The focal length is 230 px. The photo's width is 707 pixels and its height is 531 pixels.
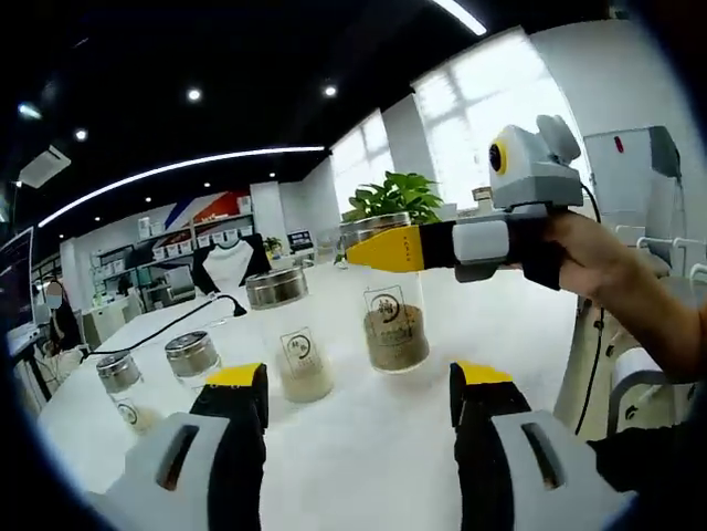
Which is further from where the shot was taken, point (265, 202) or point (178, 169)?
point (265, 202)

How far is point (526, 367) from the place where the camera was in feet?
0.52

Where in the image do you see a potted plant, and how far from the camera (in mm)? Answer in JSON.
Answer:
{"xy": [392, 199], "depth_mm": 815}

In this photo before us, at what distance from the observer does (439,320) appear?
316 mm

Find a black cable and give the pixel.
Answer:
[166, 326]

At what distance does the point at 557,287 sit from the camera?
133 millimetres

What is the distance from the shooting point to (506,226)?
11.1cm

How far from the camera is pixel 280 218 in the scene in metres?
5.15

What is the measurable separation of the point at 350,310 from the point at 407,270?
0.32 metres

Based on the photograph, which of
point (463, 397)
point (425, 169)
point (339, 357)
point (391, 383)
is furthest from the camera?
point (425, 169)

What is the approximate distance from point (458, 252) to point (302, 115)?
157.19 inches

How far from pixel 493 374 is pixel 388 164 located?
11.045 ft

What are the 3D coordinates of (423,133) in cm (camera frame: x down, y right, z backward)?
(-156.4, 75.2, -241.4)

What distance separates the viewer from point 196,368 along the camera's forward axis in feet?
0.42

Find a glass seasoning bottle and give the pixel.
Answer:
(394, 321)

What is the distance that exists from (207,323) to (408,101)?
3123mm

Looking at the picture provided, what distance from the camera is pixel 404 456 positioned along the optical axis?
111 millimetres

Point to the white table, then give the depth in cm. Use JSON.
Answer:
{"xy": [365, 443], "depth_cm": 13.0}

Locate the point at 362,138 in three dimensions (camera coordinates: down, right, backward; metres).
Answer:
(-2.025, 0.029, -3.401)

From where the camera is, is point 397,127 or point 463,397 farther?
point 397,127

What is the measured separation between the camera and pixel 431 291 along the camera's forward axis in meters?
0.45
